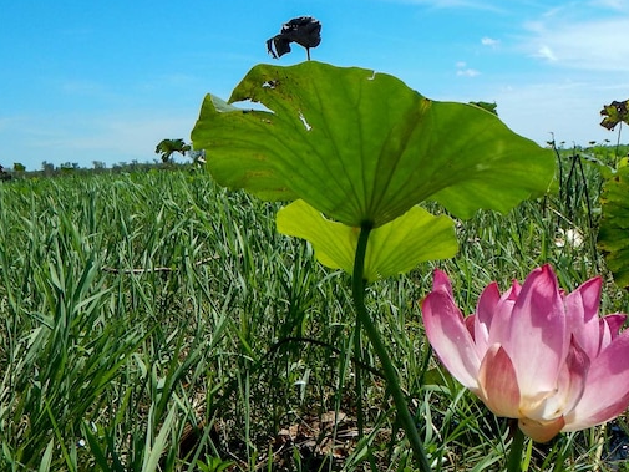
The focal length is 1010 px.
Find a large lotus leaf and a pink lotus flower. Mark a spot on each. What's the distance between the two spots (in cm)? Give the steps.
Large lotus leaf: pixel (364, 146), depth ~ 93.0 cm
Pink lotus flower: pixel (542, 353), depth ~ 84.1 cm
Difference in the image plane ~ 24.0 cm
Depth difference = 93.0 - 84.1 = 8.9 cm
Total distance = sqrt(difference in the image plane**2 + depth difference**2) = sqrt(24.0**2 + 8.9**2) = 25.6 cm
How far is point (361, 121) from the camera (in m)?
0.924
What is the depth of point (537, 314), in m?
0.839
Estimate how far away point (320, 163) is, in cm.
94.6
